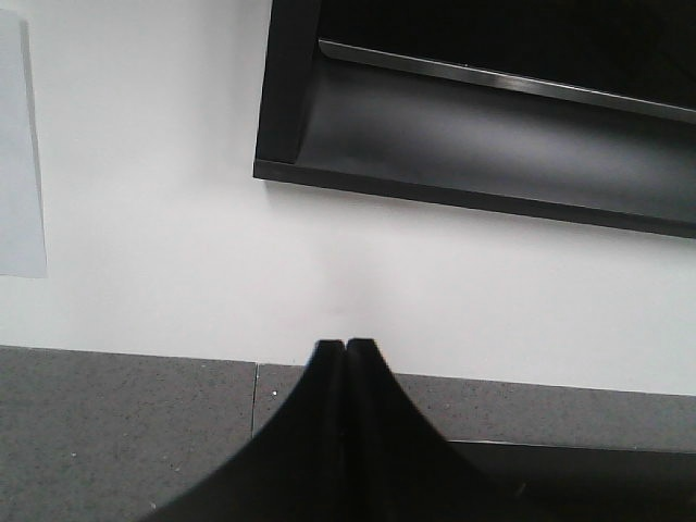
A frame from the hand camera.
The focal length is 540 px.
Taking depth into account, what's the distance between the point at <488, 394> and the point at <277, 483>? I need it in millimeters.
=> Around 711 mm, point to point.
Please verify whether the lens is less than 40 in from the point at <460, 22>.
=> yes
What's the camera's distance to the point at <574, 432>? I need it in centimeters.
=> Somewhere near 70.6 cm.
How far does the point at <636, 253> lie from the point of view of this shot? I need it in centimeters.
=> About 65.8 cm from the camera.
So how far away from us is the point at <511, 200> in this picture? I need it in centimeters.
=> Estimated at 52.5 cm.
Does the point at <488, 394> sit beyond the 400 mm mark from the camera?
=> yes
